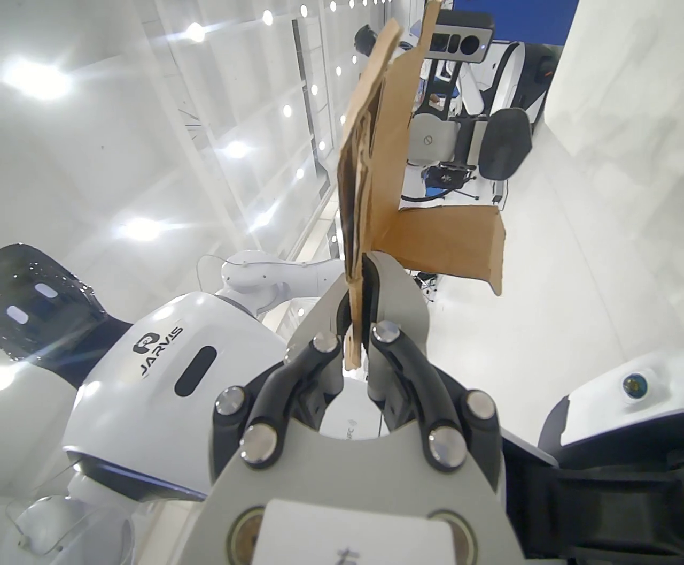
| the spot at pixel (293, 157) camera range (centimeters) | 562.1 |
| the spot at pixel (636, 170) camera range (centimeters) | 23.6 |
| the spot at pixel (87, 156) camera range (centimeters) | 303.6 |
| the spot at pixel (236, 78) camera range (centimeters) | 416.1 |
